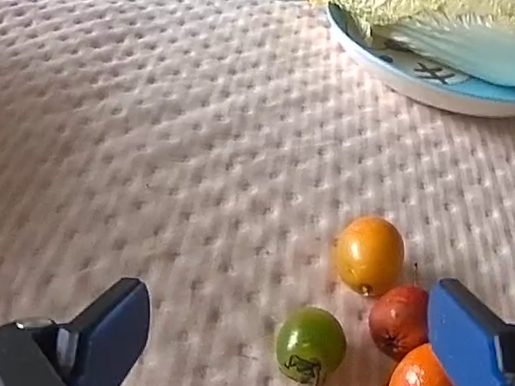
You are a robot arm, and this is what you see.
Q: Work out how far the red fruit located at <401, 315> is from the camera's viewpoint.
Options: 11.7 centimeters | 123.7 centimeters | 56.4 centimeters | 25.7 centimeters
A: 25.7 centimeters
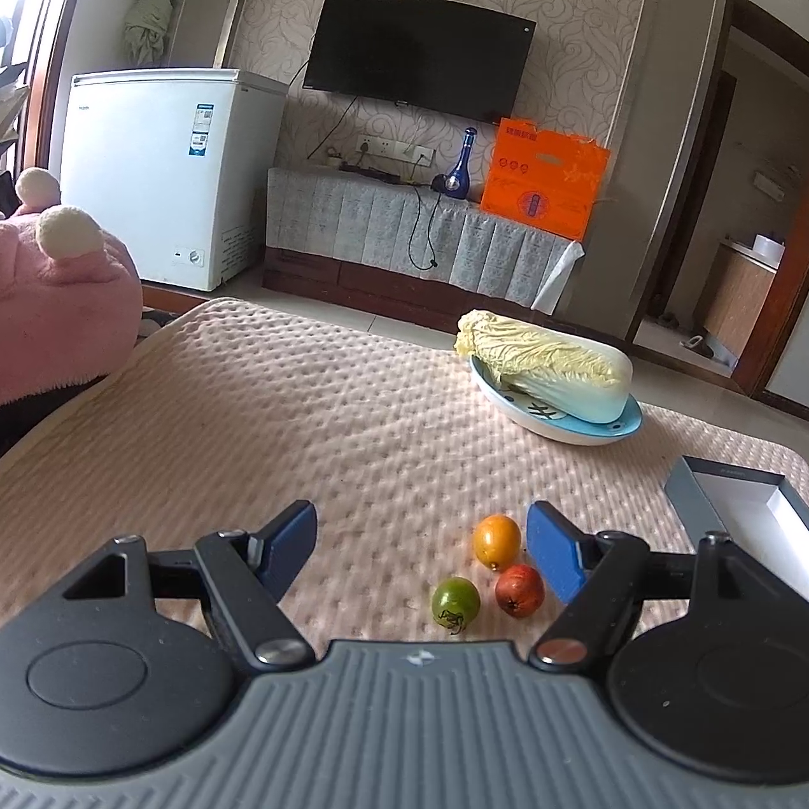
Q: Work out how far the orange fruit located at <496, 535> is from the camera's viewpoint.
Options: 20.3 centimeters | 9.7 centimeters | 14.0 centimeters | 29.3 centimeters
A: 29.3 centimeters
